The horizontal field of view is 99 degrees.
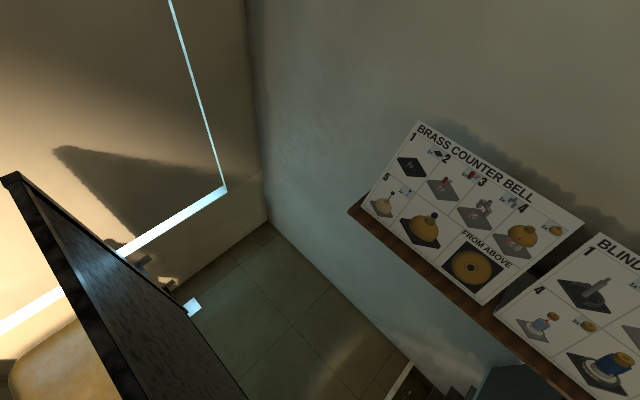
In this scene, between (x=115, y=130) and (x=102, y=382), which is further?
(x=102, y=382)

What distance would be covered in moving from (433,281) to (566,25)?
1.982ft

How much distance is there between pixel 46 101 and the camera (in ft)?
2.624

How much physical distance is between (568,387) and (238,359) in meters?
1.665

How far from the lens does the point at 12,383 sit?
122.5cm

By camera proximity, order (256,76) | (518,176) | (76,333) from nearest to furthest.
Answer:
(518,176)
(256,76)
(76,333)

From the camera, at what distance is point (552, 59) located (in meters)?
0.518

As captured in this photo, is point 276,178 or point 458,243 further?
point 276,178

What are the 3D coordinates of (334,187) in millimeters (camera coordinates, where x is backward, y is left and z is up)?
(-1310, -69, 60)

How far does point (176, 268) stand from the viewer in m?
1.812

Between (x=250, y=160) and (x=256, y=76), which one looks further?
(x=250, y=160)

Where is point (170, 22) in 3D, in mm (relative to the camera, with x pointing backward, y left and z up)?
(-903, 491, 583)

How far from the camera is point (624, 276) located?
559 mm

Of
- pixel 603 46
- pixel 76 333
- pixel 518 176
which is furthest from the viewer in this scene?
pixel 76 333

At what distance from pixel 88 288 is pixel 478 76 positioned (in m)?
0.968

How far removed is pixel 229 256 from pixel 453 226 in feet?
5.882

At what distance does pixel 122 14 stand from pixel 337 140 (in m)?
0.773

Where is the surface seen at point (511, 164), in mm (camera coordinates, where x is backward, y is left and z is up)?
(-677, -472, 87)

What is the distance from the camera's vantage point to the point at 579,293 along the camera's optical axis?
60.4 cm

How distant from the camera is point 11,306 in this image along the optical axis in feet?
3.696

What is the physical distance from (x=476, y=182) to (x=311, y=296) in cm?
160.4

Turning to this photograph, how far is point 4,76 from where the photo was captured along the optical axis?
70.8 centimetres

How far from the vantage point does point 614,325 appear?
0.582 m
